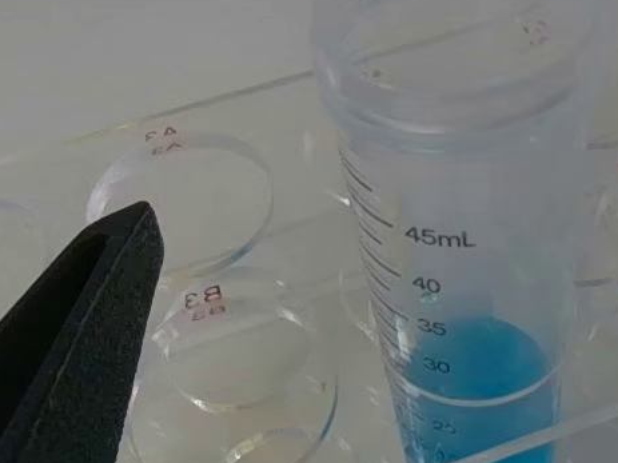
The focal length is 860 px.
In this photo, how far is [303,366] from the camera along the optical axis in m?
0.205

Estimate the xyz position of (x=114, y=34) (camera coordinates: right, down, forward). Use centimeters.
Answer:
(-6.0, -6.2, 28.6)

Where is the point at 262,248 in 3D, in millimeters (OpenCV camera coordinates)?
(-11, 5, 228)

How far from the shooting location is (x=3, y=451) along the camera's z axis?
8.2 cm

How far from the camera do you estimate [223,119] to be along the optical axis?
0.845 ft

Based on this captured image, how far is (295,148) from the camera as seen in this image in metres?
0.247

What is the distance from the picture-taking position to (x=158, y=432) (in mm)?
200

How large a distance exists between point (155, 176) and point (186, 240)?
2.6cm

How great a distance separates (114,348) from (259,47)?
18.0cm

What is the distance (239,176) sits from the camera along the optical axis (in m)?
0.244

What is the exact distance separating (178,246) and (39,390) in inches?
5.67

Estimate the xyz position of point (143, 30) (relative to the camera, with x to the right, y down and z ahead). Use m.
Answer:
(-0.051, -0.064, 0.285)

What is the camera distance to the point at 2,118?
0.271 m

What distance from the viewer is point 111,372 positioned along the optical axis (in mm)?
107

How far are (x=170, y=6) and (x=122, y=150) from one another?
0.200 ft

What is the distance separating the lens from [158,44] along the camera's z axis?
28.1 centimetres
